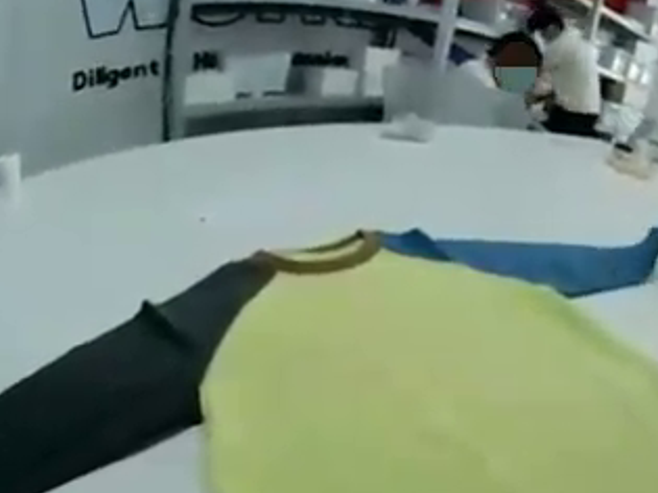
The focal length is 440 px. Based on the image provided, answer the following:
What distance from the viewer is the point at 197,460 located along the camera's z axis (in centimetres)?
23.3

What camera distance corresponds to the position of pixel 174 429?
10.04 inches

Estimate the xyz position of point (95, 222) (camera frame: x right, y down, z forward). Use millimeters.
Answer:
(-342, -52, 580)

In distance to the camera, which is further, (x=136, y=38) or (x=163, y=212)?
(x=136, y=38)

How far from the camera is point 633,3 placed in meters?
3.559

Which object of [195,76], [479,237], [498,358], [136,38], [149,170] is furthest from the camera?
[136,38]

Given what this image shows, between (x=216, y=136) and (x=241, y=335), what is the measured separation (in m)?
0.848

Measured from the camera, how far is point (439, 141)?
1121 millimetres

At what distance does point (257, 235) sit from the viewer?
51.9 centimetres

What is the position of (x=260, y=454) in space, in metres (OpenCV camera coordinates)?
(-0.045, 0.115, 0.234)

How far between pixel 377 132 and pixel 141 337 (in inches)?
36.79

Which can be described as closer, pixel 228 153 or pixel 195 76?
pixel 228 153

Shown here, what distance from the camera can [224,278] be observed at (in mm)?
415

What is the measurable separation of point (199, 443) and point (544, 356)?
267mm

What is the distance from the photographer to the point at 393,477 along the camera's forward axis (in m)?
0.220

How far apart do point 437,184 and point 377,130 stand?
1.672 ft

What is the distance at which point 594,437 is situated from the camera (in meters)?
0.235

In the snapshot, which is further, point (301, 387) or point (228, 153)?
point (228, 153)

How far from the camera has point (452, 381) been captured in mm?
292

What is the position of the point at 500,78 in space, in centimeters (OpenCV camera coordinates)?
(70.7, -79.3, 181.0)

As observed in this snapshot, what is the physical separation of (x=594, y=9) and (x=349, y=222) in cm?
359.9

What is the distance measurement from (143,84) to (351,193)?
88.37 inches

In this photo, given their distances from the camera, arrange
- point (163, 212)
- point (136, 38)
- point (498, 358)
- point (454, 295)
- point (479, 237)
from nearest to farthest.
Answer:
point (498, 358) < point (454, 295) < point (479, 237) < point (163, 212) < point (136, 38)
